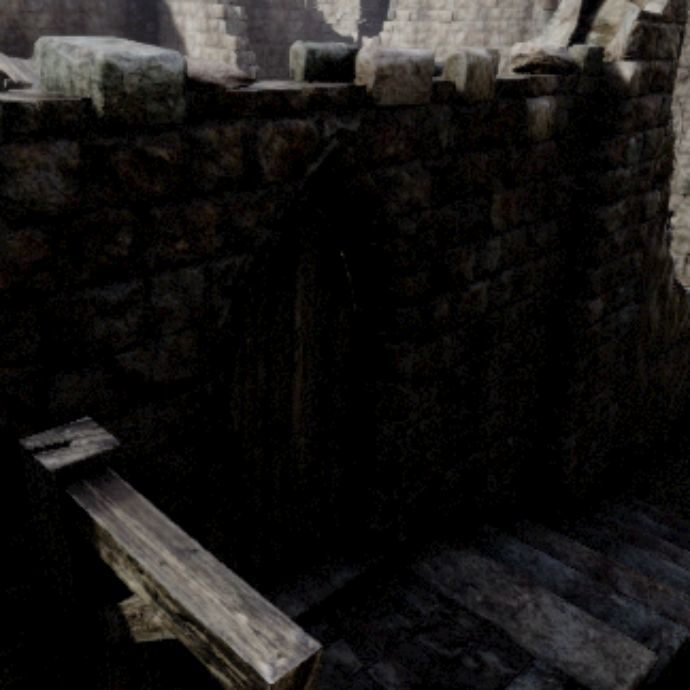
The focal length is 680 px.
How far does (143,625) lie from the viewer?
8.28ft

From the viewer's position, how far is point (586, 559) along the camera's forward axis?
781 centimetres

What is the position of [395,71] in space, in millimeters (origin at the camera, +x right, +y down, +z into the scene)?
(350, -1884, 4619)

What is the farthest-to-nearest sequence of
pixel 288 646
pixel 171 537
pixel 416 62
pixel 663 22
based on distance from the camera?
pixel 663 22
pixel 416 62
pixel 171 537
pixel 288 646

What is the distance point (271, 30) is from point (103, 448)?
2695 cm

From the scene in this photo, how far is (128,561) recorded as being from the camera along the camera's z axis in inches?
94.8

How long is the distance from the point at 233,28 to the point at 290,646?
2120 centimetres

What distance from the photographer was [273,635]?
2.06 m

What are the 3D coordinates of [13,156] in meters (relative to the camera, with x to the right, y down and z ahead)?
(-1.54, -0.88, 3.23)

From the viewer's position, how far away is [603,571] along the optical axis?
25.0 ft

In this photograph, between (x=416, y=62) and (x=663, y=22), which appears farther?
(x=663, y=22)

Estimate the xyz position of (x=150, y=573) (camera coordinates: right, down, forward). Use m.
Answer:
(-0.64, 0.75, 2.30)

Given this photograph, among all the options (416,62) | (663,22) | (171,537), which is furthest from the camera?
(663,22)

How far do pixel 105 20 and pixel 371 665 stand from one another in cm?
2247

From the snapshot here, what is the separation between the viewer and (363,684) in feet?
19.1

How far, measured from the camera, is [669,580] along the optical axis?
7811mm

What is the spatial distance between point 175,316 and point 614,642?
488cm

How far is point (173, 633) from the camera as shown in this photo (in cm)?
230

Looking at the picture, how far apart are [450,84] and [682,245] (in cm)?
855

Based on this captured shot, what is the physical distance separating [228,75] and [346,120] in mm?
905

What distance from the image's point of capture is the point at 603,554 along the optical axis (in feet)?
25.8

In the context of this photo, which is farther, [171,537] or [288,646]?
[171,537]
